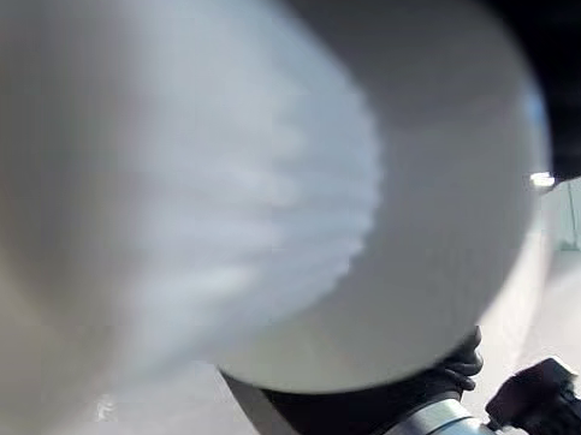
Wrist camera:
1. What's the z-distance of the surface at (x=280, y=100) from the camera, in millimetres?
66
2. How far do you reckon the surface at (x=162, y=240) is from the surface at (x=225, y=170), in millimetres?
16
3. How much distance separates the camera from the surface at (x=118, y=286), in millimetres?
60
